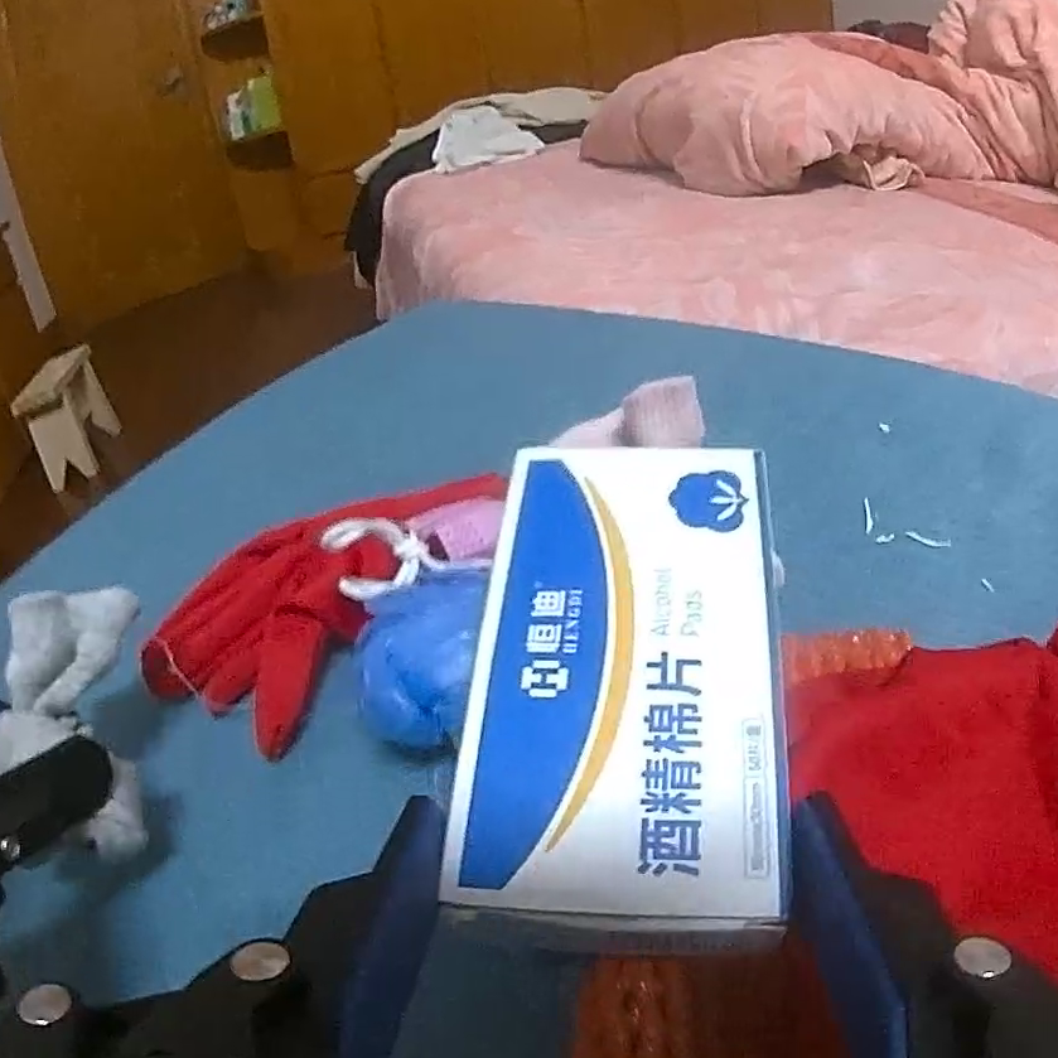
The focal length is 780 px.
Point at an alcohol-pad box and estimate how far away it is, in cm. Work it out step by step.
Pixel: (632, 685)
Endpoints: (469, 684), (779, 693)
Span in the image = sqrt((779 - 469)^2 + (693 - 684)^2) = 310 px
Real span: about 5.2 cm
Depth = focal length * real span / span in the image = 780 * 5.2 / 310 = 13.1 cm
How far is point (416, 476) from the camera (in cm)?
31.5
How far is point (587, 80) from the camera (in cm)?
251.8
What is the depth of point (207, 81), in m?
2.16
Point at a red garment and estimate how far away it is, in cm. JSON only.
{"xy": [998, 761], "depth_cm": 12.2}
